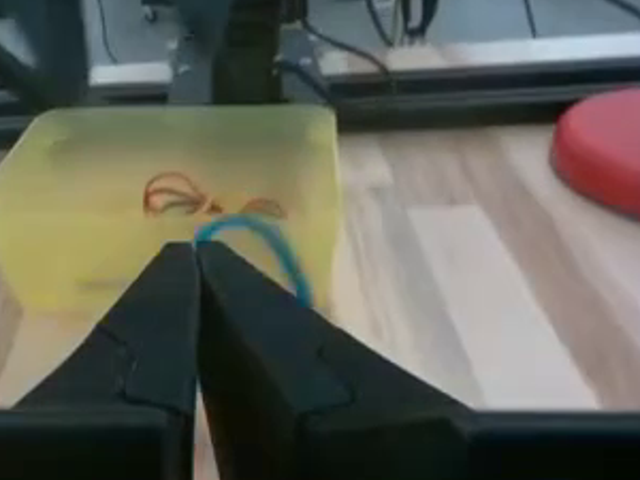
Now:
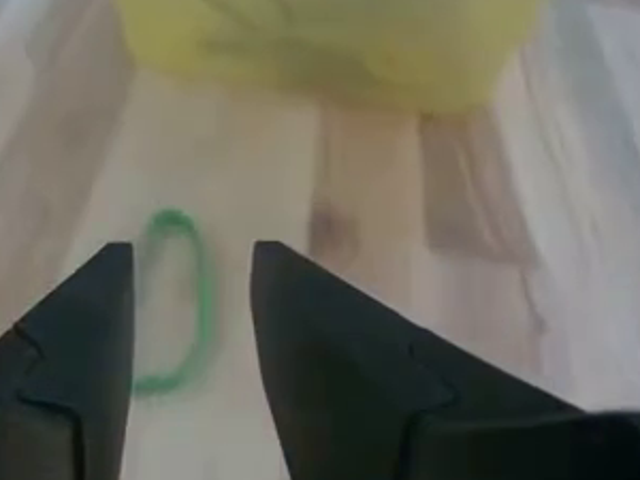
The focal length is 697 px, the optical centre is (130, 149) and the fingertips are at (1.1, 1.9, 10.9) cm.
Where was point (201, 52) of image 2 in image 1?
[81, 291]
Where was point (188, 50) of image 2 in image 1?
[69, 291]
